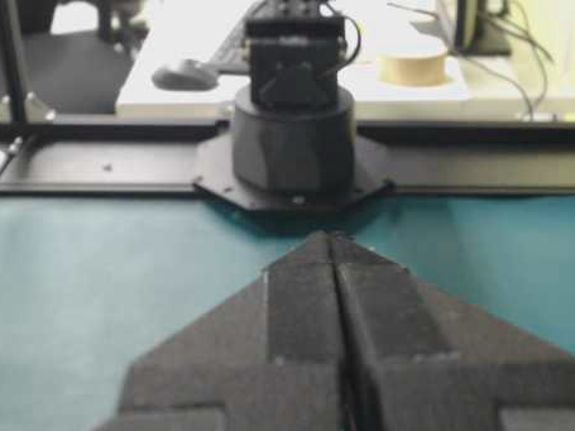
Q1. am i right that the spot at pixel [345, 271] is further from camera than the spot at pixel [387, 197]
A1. No

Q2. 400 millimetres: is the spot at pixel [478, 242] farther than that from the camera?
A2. Yes

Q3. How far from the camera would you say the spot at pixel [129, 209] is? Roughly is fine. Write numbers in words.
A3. Six hundred seventy-seven millimetres

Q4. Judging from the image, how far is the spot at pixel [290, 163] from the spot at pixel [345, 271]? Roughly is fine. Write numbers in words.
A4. Five hundred sixteen millimetres

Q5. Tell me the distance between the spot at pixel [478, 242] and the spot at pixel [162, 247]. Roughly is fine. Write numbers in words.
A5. Two hundred thirty-eight millimetres

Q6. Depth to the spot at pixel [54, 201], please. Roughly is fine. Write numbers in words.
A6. Six hundred eighty-seven millimetres

